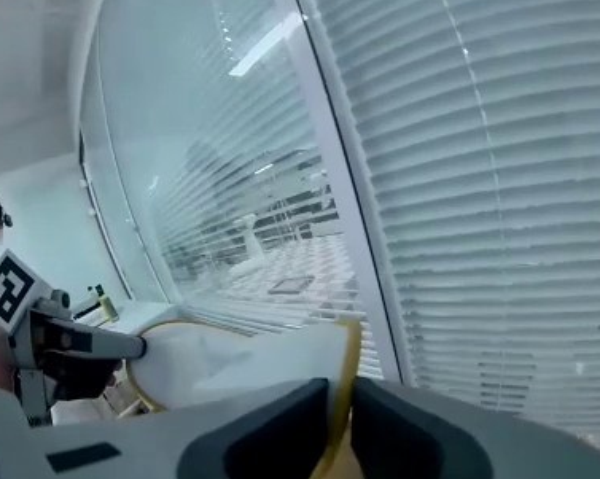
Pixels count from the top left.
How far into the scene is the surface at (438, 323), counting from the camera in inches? Approximately 11.4in.
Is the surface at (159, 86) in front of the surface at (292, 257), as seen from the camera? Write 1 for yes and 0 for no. 0
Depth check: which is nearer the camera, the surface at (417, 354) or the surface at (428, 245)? The surface at (428, 245).
